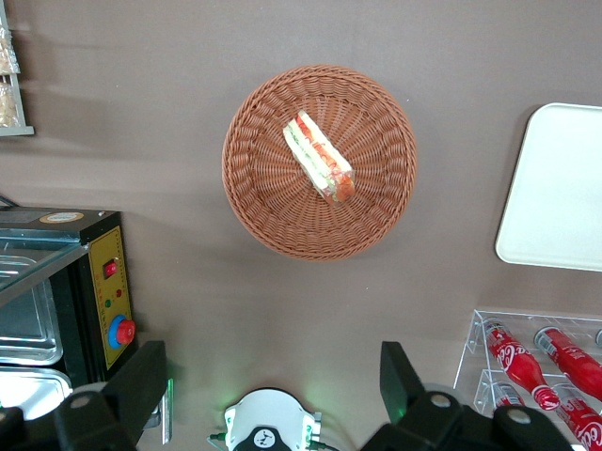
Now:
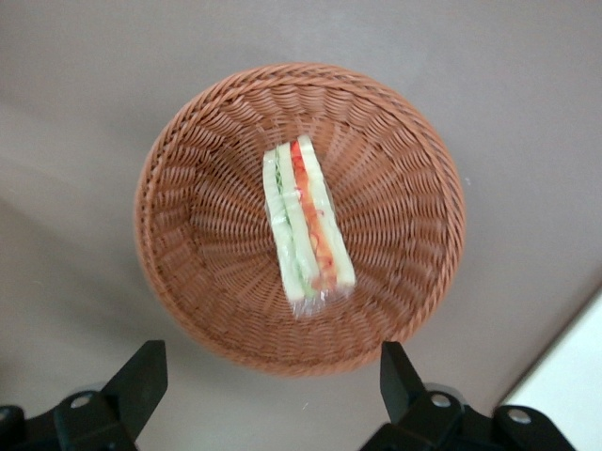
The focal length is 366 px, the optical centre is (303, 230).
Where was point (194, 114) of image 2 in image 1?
[239, 120]
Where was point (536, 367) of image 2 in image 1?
[507, 205]
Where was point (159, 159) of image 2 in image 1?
[228, 152]
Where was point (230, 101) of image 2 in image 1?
[255, 106]
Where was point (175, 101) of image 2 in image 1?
[223, 120]
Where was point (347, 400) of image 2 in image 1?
[392, 274]
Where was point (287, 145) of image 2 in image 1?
[293, 120]
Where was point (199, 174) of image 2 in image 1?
[251, 156]
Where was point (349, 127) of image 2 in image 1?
[324, 96]
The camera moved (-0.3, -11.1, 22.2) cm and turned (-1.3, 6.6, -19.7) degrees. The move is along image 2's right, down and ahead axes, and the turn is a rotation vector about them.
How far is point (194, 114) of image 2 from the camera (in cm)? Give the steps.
In image 1: (239, 120)
Lens distortion: small
Corrected for the turn = (239, 120) rotated by (1.3, -6.6, 19.7) degrees = (239, 86)
Shift in x = 239 − 194 = 45 px
Pixels from centre = 239 − 303 = -64 px
Depth = (focal length × move right − pixels from centre × move ahead) / shift = (366 × (-0.3) − (-64) × 22.2) / 45 = (-109.8 − (-1420.8)) / 45 = 1311 / 45 = 29.1 cm
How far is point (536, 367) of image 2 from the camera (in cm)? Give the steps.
In image 1: (507, 205)
Lens distortion: small
Corrected for the turn = (507, 205) rotated by (1.3, -6.6, 19.7) degrees = (454, 258)
Shift in y = 258 − 367 = -109 px
Pixels from centre = 258 − 230 = 28 px
Depth = (focal length × move down − pixels from centre × move ahead) / shift = (366 × (-11.1) − 28 × 22.2) / (-109) = (-4062.6 − 621.6) / (-109) = -4684.2 / (-109) = 43.0 cm
